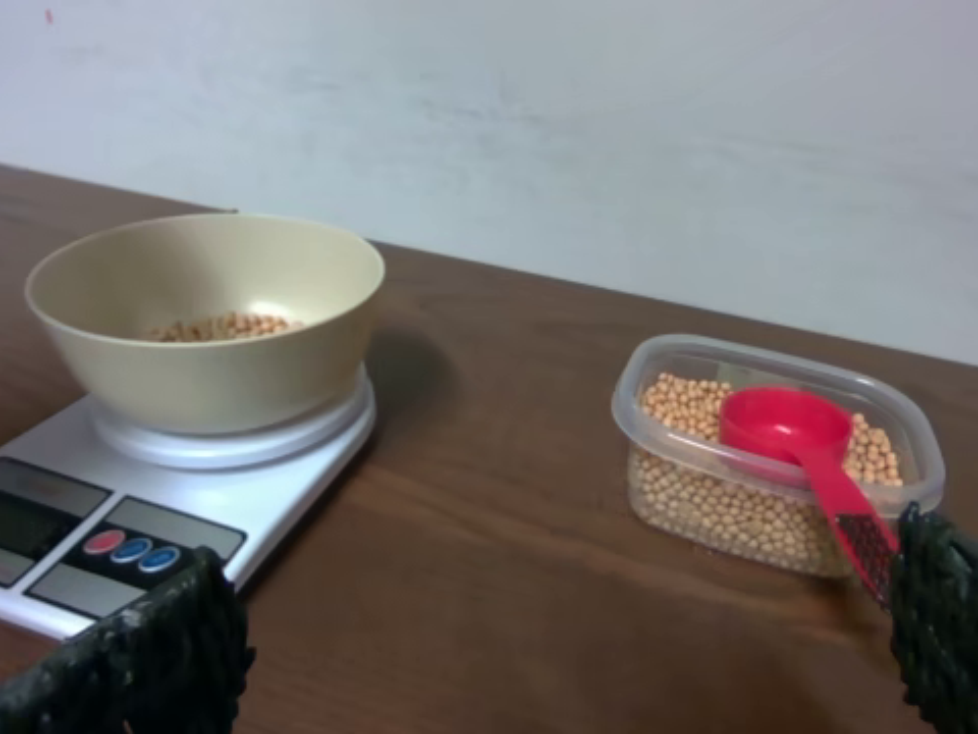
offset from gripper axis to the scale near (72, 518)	21.1 centimeters to the left, 11.3 centimeters down
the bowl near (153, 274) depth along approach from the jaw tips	29.7 centimeters
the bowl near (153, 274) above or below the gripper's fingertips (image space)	above
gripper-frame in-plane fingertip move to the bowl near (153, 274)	23.0 centimeters to the left, 4.0 centimeters down
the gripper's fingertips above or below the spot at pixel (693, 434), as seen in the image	below
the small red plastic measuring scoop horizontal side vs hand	right
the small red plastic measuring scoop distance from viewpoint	34.5 centimeters
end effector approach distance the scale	16.4 centimeters
